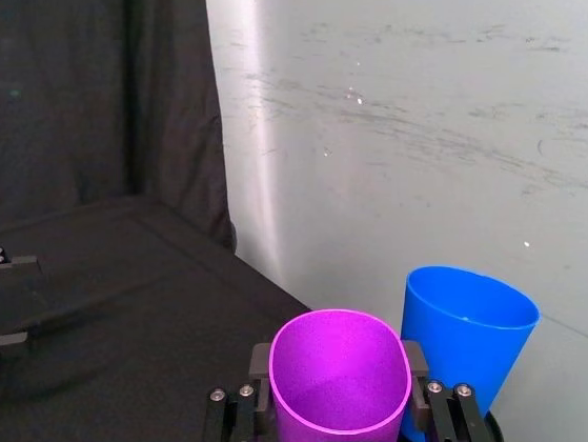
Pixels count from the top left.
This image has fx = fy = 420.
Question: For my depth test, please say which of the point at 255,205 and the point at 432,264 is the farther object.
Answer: point at 255,205

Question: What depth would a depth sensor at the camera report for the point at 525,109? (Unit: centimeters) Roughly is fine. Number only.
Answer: 49

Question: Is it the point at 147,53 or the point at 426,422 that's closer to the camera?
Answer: point at 426,422

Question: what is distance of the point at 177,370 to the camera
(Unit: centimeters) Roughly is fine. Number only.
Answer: 40

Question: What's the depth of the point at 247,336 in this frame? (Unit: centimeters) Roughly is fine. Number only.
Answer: 44

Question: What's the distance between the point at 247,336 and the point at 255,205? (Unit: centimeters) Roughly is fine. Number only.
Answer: 68

